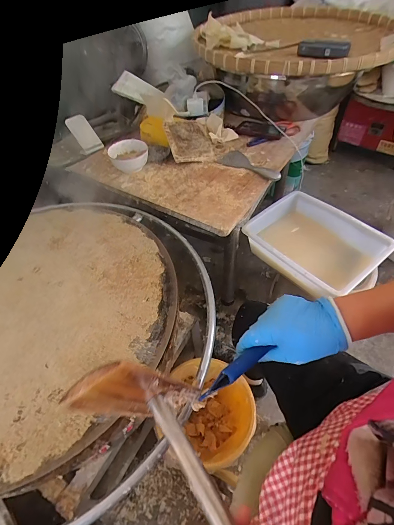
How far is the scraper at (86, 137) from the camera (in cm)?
98.0
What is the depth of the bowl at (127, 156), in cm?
89.3
